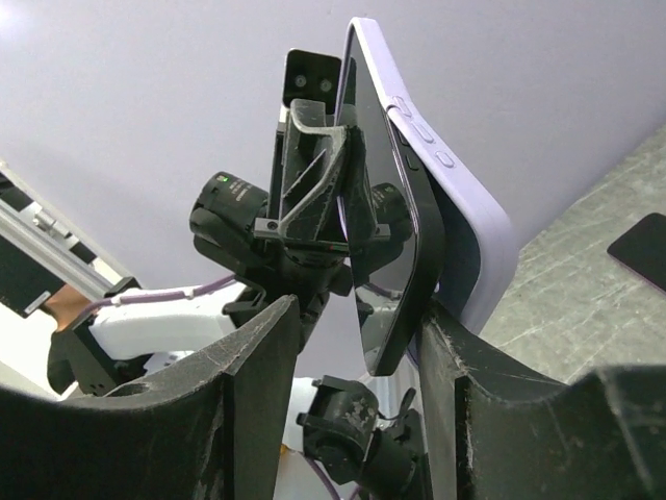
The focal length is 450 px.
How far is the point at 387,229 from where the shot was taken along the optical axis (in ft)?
0.47

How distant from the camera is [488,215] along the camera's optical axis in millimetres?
114

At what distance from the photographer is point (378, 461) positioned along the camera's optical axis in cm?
48.3

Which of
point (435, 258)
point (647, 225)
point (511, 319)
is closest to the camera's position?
point (435, 258)

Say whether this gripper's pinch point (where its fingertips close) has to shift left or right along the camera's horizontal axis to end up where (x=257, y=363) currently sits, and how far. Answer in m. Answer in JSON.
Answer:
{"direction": "left", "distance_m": 0.024}

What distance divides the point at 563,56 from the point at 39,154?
813 mm

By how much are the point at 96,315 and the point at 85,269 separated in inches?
13.47

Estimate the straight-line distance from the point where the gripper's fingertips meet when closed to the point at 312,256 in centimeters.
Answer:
17.5

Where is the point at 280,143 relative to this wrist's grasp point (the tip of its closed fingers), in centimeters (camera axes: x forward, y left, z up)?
(15.3, 4.3, 8.8)

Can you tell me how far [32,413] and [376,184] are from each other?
0.429 ft

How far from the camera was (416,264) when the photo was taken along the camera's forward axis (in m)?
0.11

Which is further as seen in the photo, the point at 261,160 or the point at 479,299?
the point at 261,160

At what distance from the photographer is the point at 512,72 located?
63.3 centimetres

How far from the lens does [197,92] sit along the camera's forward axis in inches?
27.18

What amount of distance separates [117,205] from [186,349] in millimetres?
408

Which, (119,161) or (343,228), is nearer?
(343,228)

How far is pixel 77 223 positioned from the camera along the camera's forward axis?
77.8 cm

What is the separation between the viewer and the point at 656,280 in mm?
417

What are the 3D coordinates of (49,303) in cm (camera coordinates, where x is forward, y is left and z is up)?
(80.9, 47.7, -9.1)

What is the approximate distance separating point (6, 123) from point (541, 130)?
81.9 cm

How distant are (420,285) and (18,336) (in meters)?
3.20

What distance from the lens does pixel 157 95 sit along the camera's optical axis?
27.49 inches

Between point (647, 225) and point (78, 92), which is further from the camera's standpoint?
point (78, 92)

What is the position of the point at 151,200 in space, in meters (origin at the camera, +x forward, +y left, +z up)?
(0.752, 0.288, 0.079)

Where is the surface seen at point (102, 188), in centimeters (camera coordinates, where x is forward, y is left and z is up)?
(75.4, 36.5, 9.9)

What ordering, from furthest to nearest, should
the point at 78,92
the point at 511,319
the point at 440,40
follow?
the point at 78,92
the point at 440,40
the point at 511,319

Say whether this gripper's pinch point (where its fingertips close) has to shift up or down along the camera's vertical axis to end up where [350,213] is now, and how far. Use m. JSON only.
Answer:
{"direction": "up", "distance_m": 0.034}
